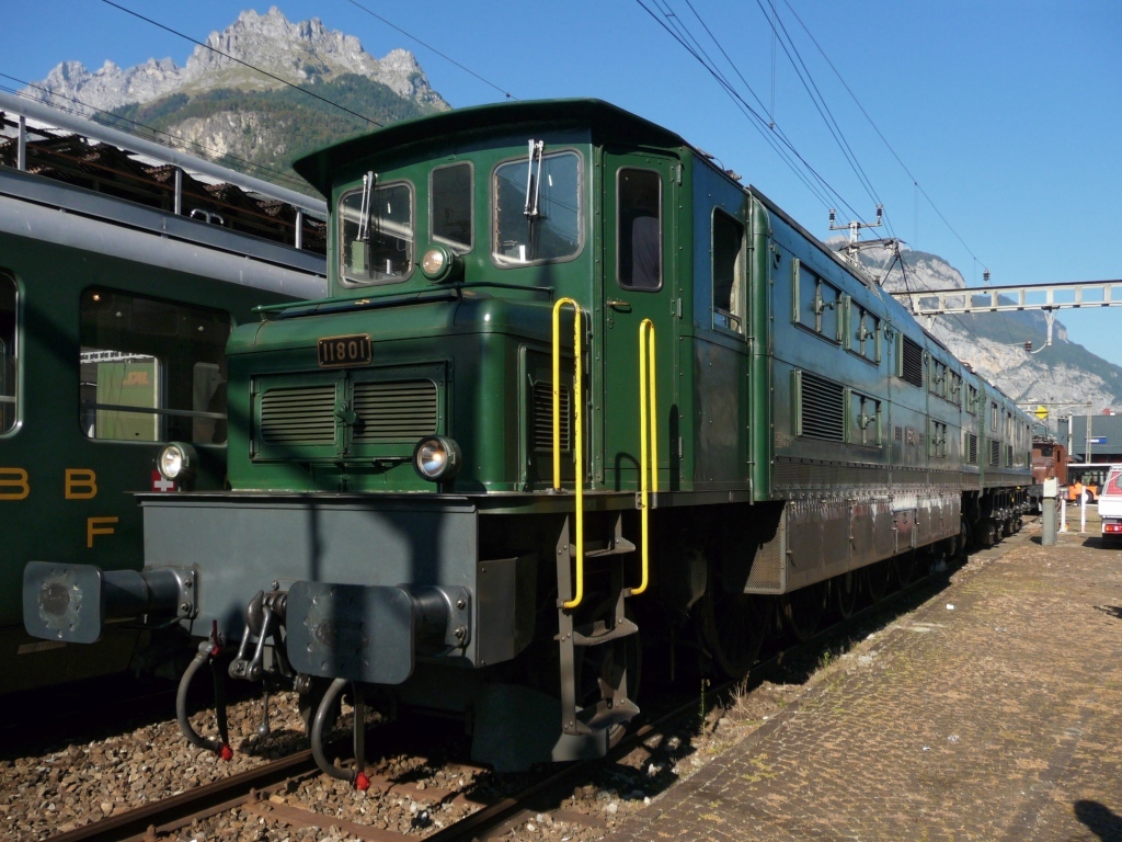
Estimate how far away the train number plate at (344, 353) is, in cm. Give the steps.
Opposite edges: (317, 353), (371, 349)
Real span ≈ 28.1 cm
Apparent span = sqrt((371 - 317)^2 + (353 - 349)^2) = 54 px
Focal length ≈ 910 px
Depth = focal length * real span / apparent span = 910 * 28.1 / 54 = 473.5 cm
